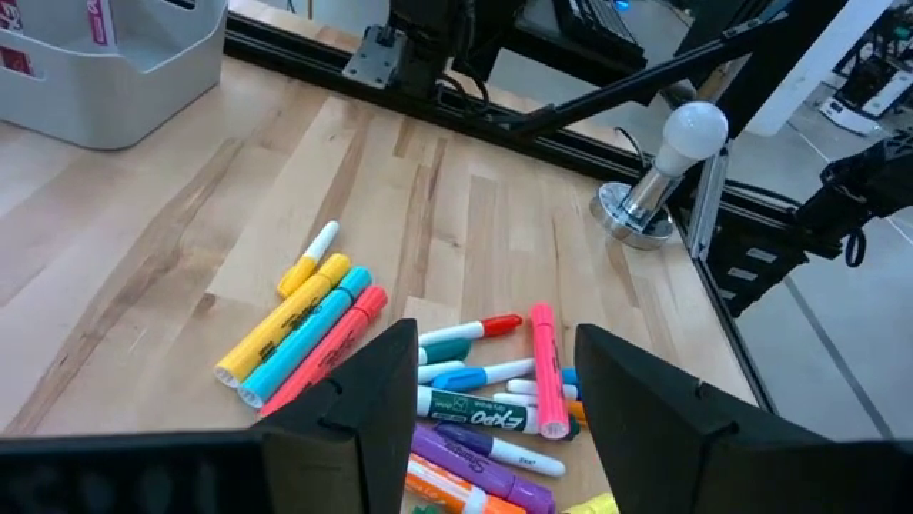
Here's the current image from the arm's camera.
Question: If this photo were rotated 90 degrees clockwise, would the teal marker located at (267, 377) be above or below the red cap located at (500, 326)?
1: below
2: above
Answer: 2

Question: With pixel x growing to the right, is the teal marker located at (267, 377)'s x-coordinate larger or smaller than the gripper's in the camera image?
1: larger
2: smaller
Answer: 2

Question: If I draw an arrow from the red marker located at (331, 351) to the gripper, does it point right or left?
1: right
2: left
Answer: 1

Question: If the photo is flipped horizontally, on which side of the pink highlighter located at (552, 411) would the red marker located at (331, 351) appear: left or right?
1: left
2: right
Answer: 2

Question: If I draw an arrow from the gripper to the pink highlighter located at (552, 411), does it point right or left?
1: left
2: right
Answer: 2

